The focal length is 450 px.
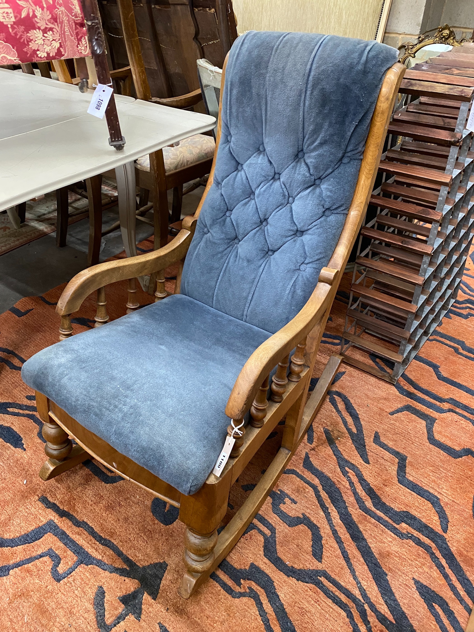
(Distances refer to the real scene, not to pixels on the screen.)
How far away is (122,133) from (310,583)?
1.40m

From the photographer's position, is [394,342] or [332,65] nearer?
[332,65]

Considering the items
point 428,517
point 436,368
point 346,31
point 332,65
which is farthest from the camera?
point 346,31

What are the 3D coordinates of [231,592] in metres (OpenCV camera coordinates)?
(-0.01, 0.66, 1.08)

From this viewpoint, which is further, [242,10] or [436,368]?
[242,10]

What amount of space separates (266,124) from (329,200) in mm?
270

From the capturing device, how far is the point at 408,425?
1540 mm

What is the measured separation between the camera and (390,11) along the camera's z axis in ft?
9.36

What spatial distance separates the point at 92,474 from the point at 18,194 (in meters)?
0.80

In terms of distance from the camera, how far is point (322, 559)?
1.16 meters

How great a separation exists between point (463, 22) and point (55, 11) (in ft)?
8.73

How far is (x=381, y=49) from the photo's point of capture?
1.03 metres

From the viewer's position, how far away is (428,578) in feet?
3.72

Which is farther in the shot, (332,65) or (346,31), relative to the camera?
(346,31)

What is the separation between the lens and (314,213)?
3.87 feet

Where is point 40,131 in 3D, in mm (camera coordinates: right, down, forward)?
(-623, -582, 1436)

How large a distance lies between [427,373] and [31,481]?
142 centimetres

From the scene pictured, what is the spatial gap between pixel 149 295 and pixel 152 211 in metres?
0.83

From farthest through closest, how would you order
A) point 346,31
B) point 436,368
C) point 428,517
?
point 346,31 > point 436,368 > point 428,517

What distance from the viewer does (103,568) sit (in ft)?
3.66

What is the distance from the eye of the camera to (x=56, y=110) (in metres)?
1.63

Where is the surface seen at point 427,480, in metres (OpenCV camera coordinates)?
(0.57, 0.50, 1.36)

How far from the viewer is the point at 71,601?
1051 mm
